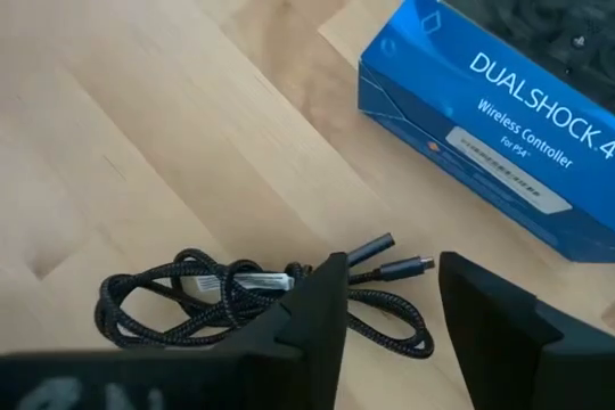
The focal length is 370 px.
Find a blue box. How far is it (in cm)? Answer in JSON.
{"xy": [544, 154], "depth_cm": 17.3}
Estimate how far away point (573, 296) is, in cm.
22.2
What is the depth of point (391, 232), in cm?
22.8
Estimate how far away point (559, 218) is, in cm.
19.0
